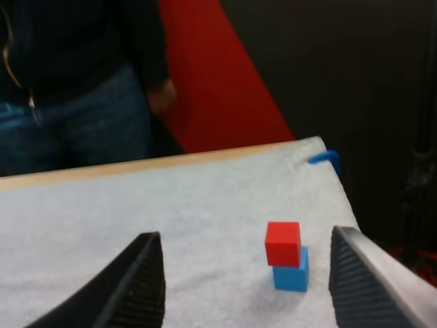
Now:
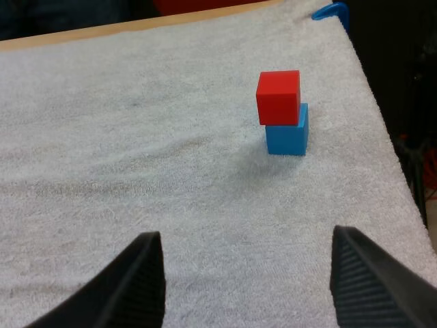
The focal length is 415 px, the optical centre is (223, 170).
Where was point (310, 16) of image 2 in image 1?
[307, 161]
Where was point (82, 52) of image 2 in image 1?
[115, 187]
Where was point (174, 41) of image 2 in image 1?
[193, 179]
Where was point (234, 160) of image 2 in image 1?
[246, 295]
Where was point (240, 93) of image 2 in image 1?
[250, 230]
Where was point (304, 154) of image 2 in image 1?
[306, 291]
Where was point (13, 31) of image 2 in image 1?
[52, 162]
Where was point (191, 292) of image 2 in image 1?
out of view
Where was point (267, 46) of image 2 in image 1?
[271, 186]
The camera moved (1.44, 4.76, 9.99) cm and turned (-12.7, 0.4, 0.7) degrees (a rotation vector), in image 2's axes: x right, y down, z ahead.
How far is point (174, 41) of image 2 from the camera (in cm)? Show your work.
Match in image 1: (193, 179)
Lens distortion: small
Without the rotation = (193, 179) rotated by (12.7, -0.4, -0.7) degrees = (189, 86)
Disparity in y = 86 - 41 = 45 px
Pixels from centre = 86 - 170 = -84 px
Depth = (focal length * move down - pixels from centre * move ahead) / disparity = (415 * 4.76 - (-84) * 9.99) / 45 = (1975.4 - (-839.16)) / 45 = 2814.56 / 45 = 62.5 cm
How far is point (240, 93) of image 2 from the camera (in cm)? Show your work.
Match in image 1: (250, 230)
Lens distortion: small
Without the rotation = (250, 230) rotated by (12.7, -0.4, -0.7) degrees = (247, 137)
Disparity in y = 137 - 93 = 44 px
Pixels from centre = 137 - 170 = -33 px
Depth = (focal length * move down - pixels from centre * move ahead) / disparity = (415 * 4.76 - (-33) * 9.99) / 44 = (1975.4 - (-329.67)) / 44 = 2305.07 / 44 = 52.4 cm
